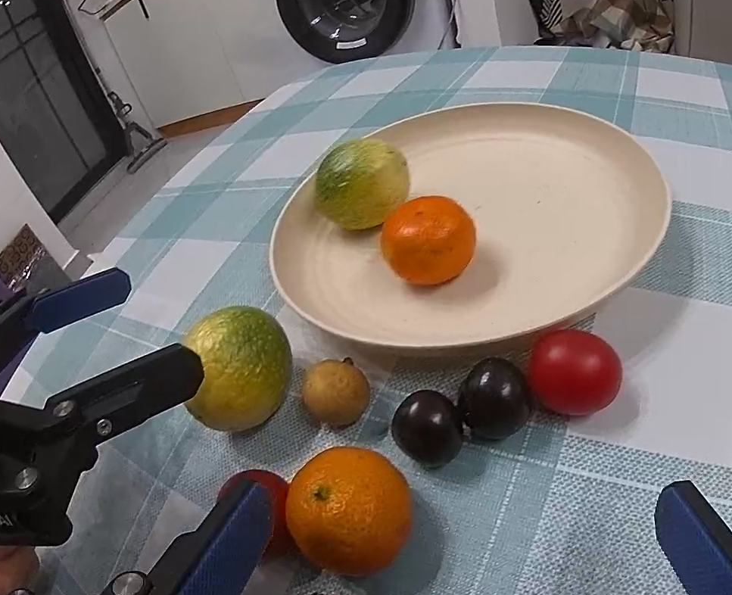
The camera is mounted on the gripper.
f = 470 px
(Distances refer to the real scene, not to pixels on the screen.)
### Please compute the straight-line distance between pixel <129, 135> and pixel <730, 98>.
roughly 114.0 in

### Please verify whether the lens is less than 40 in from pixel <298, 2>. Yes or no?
No

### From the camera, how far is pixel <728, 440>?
Its depth is about 4.9 in.

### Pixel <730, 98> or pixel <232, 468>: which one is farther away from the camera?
Looks like pixel <730, 98>.

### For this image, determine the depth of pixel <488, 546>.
The camera is 5.3 in from pixel <488, 546>.

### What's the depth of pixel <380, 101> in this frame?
That's 17.2 in.

